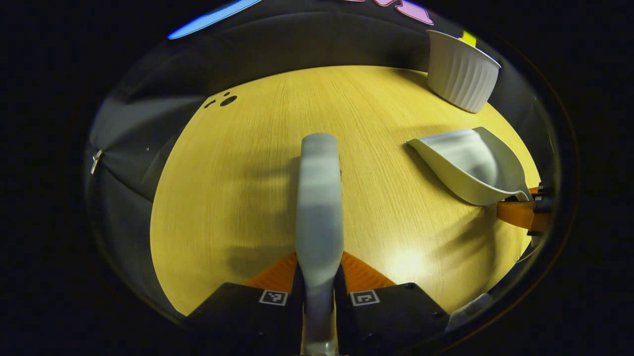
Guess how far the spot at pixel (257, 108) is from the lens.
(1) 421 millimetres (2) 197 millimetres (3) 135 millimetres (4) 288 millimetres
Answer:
(4)
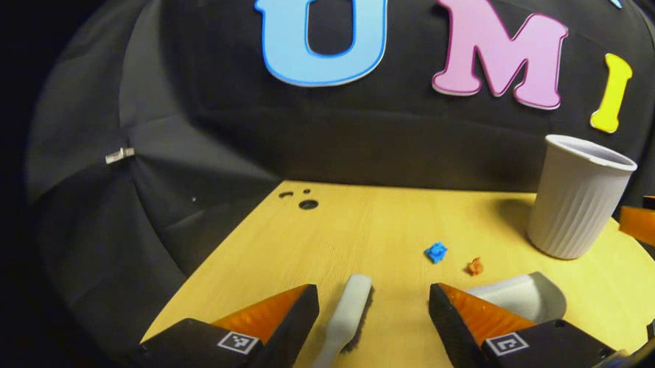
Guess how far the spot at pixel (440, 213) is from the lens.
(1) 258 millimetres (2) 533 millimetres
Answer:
(2)
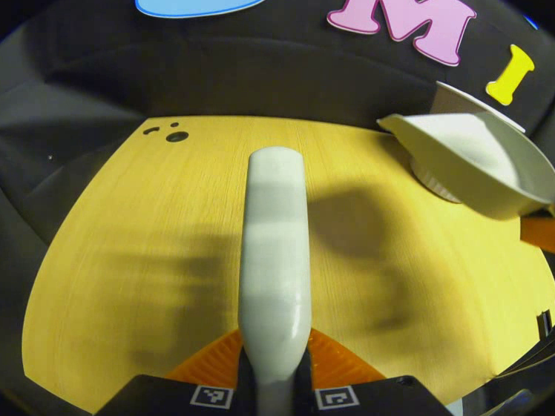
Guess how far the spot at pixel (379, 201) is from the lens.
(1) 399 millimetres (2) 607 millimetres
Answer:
(1)
